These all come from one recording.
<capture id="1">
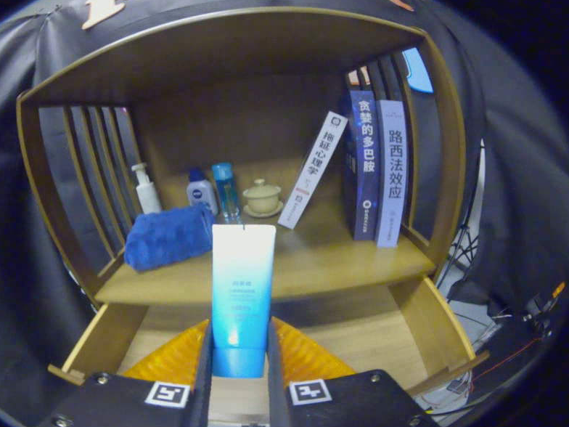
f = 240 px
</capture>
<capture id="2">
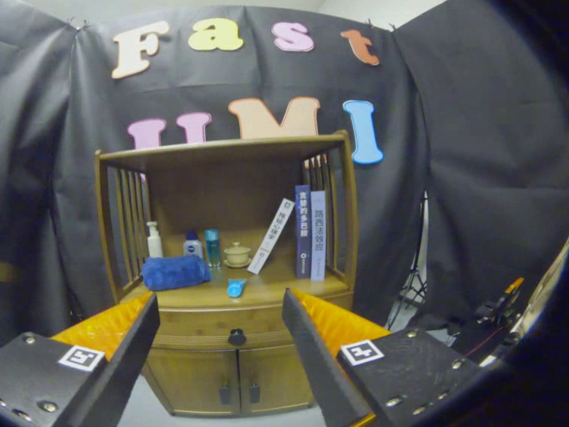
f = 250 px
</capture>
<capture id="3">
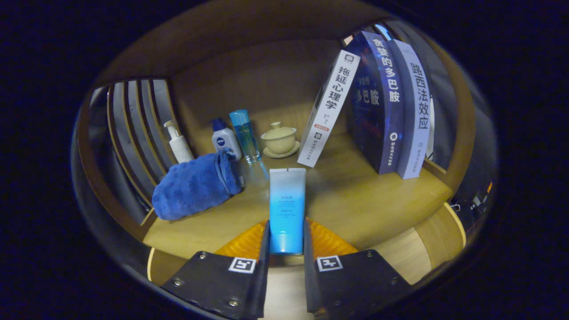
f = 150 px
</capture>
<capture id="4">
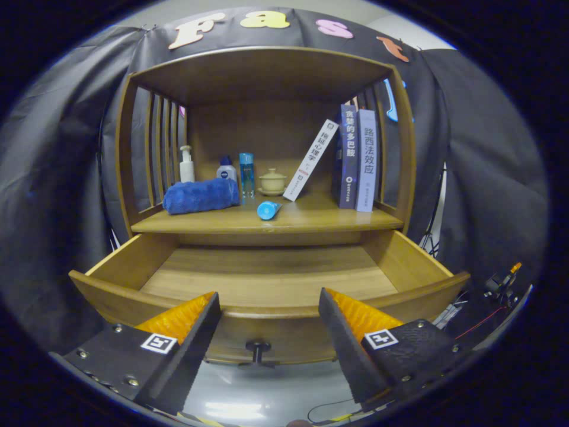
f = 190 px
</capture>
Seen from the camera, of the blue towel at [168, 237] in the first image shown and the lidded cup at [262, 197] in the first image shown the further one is the lidded cup.
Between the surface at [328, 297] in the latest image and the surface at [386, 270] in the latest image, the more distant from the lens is the surface at [386, 270] in the latest image.
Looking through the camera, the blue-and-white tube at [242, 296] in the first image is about 12.3 centimeters away.
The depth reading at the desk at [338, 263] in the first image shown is 34.3 centimeters.
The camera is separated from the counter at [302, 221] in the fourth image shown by 34.8 centimeters.
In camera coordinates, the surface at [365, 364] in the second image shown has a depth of 6.9 centimeters.
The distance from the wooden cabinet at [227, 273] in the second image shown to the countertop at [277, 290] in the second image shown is 19.3 centimeters.
